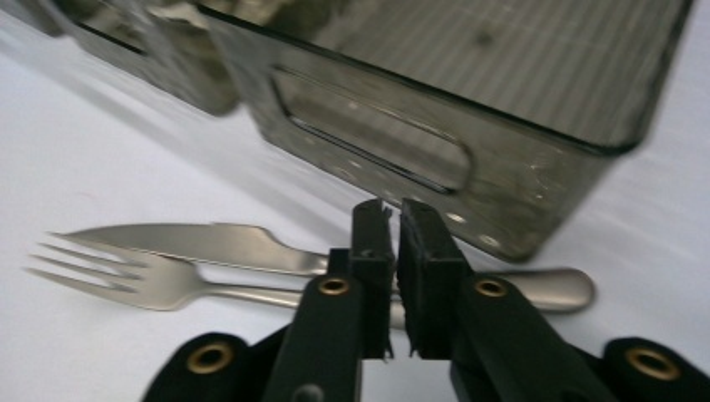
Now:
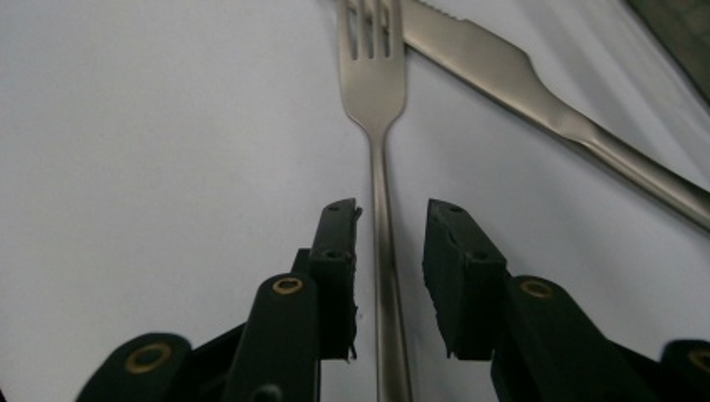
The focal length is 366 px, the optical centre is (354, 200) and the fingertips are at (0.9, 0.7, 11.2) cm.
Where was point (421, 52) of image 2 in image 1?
[184, 257]
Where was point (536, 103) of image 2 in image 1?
[281, 260]
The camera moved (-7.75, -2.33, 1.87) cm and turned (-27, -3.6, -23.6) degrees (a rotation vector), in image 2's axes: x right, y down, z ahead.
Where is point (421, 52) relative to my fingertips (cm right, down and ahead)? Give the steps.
In image 1: (184, 257)
Lens distortion: small
With the camera's turn undone = (184, 257) rotated by (27, 3.6, 23.6) degrees = (226, 11)
Parallax in x = 226 - 421 = -195 px
Pixels from centre = 226 - 354 = -128 px
Depth = (focal length × move right - pixels from centre × move ahead) / parallax = (366 × (-7.75) - (-128) × 1.87) / (-195) = (-2836.5 - (-239.36)) / (-195) = -2597.14 / (-195) = 13.3 cm
Right of the camera = (x - centre x) × depth / focal length = (421 - 354) × 13.3 / 366 = 2.4 cm
Down from the camera = (y - centre y) × depth / focal length = (52 - 200) × 13.3 / 366 = -5.4 cm
Offset = (right, down, depth) - fingertips = (2.4, -5.4, 13.3) - (0.9, 0.7, 11.2) = (1.5, -6.1, 2.1) cm
Would the fingertips close on that exact spot? no
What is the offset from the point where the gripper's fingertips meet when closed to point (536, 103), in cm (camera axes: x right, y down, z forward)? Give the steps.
In image 1: (281, 260)
Lens distortion: small
With the camera's turn undone = (281, 260) rotated by (27, 3.6, 23.6) degrees = (319, 57)
Parallax in x = 319 - 536 = -217 px
Pixels from centre = 319 - 354 = -35 px
Depth = (focal length × move right - pixels from centre × move ahead) / parallax = (366 × (-7.75) - (-35) × 1.87) / (-217) = (-2836.5 - (-65.45)) / (-217) = -2771.05 / (-217) = 12.8 cm
Right of the camera = (x - centre x) × depth / focal length = (536 - 354) × 12.8 / 366 = 6.4 cm
Down from the camera = (y - centre y) × depth / focal length = (103 - 200) × 12.8 / 366 = -3.4 cm
Offset = (right, down, depth) - fingertips = (6.4, -3.4, 12.8) - (0.9, 0.7, 11.2) = (5.5, -4.1, 1.6) cm
Would the fingertips close on that exact spot? no
